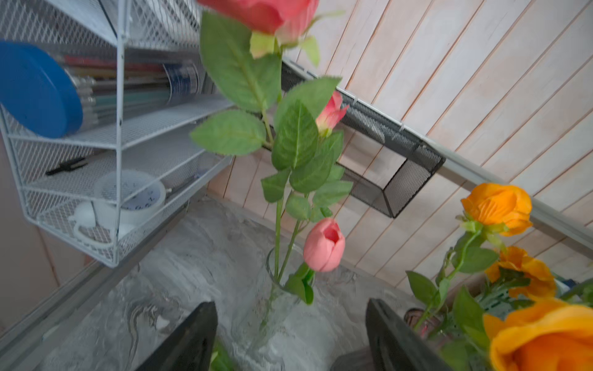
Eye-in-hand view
Suppose the pink bud @ (326, 240) is centered in the frame; which way should the camera turn to center the marble @ (202, 264) instead, right or left?
left
Would a small leftward step of the gripper, as seen by the wrist camera, shrink its side-to-side gap to the marble @ (202, 264)?
yes
